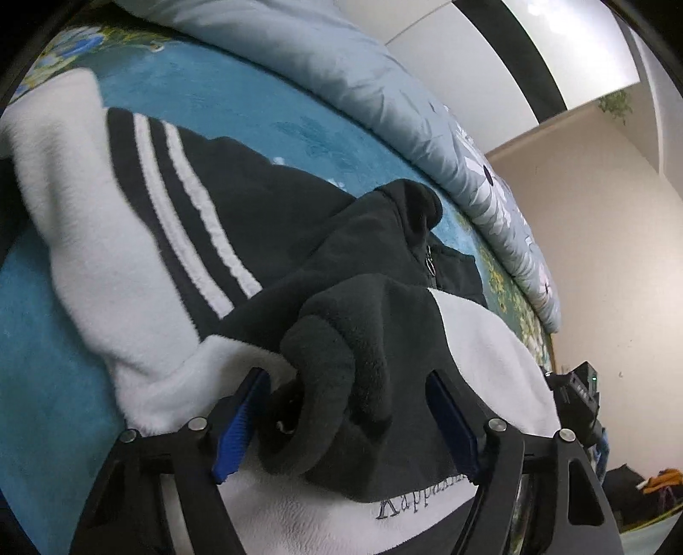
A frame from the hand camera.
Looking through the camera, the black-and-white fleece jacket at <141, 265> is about 0.069 m away.
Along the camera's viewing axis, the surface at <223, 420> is 0.072 m out.
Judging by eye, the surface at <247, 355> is 0.105 m from the camera.
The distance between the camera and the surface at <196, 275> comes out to 0.099 m.
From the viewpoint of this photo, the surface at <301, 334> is 0.101 m away.
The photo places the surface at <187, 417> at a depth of 0.077 m.
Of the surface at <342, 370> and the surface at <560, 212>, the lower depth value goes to the surface at <342, 370>.
